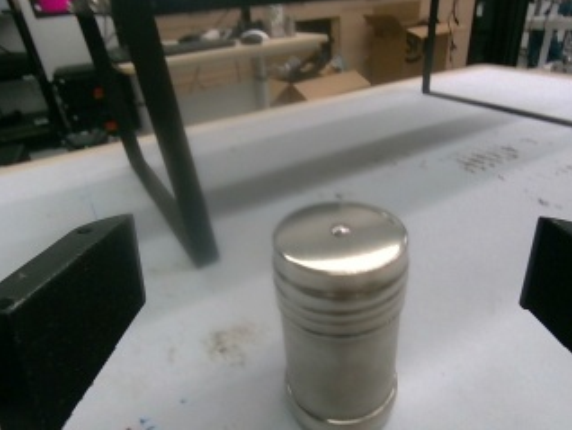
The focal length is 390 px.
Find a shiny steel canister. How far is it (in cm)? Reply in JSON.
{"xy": [340, 241], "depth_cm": 11.4}
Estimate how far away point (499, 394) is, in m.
0.155
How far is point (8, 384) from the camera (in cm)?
5.6
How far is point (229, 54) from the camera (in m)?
1.326
